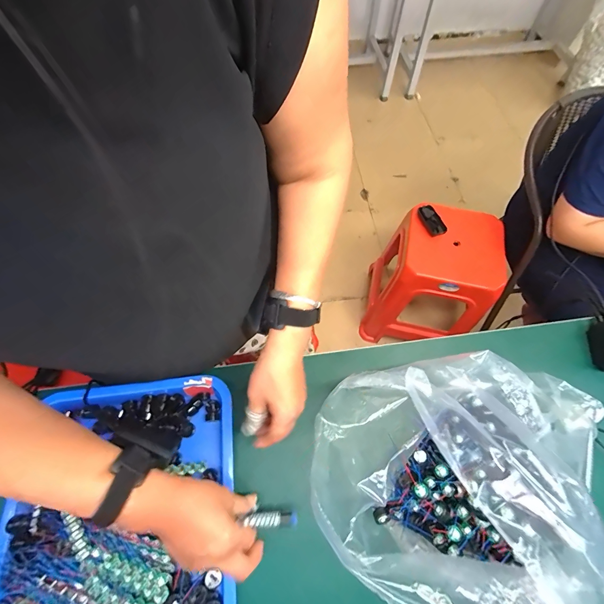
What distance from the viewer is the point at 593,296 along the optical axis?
0.58 meters

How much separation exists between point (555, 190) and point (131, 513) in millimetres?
1088

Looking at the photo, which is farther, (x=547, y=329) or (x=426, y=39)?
(x=426, y=39)

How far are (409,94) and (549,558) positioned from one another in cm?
256.2

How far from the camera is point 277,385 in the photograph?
14.00 inches

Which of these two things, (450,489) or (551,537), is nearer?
(551,537)

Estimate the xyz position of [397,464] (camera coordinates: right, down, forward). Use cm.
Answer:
(12.5, 21.4, 40.8)

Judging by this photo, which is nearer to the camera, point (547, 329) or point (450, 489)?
point (450, 489)

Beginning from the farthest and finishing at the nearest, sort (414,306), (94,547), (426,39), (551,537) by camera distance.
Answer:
(426,39)
(414,306)
(94,547)
(551,537)

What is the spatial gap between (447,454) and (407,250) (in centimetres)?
76.3

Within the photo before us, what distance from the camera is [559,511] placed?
0.26 meters

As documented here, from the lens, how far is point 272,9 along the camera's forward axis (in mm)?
177

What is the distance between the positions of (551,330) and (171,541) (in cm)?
65.0

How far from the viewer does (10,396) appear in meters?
0.27

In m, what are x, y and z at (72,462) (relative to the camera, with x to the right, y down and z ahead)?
(-0.205, 0.143, 0.277)

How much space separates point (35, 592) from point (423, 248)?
1.03 m

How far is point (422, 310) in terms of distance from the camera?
1.52m

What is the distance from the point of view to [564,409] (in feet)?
1.55

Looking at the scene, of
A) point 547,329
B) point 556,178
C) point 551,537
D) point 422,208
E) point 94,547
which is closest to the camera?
point 551,537

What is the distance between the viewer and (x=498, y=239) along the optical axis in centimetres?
95.8

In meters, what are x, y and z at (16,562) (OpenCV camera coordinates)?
(-0.345, 0.315, 0.375)

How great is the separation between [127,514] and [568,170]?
1.10m

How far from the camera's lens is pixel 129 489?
29.7 centimetres
